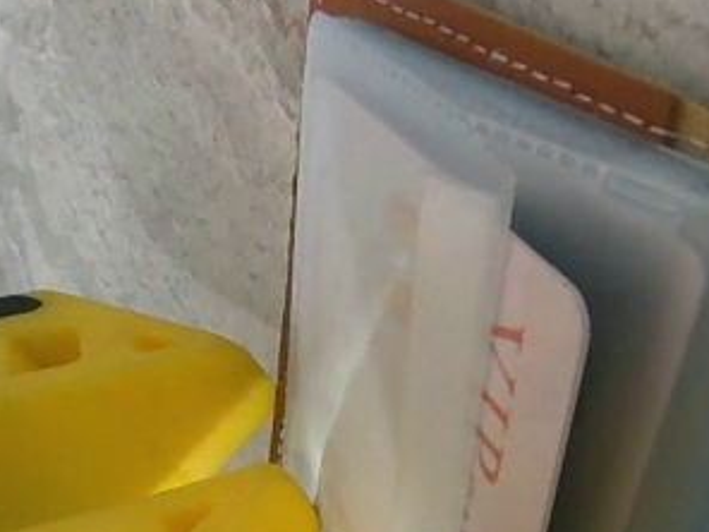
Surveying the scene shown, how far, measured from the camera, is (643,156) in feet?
0.245

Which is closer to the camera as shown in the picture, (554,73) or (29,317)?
(554,73)

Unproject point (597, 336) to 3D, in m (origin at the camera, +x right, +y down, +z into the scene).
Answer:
(0.020, 0.006, 0.077)

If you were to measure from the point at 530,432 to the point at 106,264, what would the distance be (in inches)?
6.56

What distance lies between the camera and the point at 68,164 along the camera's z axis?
0.239 m

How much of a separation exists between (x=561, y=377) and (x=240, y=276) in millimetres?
103

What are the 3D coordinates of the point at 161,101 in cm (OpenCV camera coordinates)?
(-3.5, -3.0, 18.5)

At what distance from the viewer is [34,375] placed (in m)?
0.138

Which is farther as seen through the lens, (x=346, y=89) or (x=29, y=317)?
(x=29, y=317)

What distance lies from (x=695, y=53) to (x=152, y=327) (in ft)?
0.301

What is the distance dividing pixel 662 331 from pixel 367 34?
0.049 m

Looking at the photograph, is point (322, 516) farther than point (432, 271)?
Yes

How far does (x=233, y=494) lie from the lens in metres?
0.114

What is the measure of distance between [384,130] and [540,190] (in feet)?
0.062

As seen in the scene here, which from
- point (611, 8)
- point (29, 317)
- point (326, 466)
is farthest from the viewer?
point (29, 317)

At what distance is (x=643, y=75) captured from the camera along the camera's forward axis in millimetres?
86

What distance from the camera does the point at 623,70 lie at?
8.7 cm

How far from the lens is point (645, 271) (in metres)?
0.072

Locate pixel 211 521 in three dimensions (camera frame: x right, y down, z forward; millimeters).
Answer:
(-17, 30, 111)

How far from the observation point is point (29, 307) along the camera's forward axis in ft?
0.495

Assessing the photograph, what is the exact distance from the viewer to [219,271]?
6.74 inches

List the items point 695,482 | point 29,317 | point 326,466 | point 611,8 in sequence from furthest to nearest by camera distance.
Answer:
point 29,317, point 326,466, point 611,8, point 695,482

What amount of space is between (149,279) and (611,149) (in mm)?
141
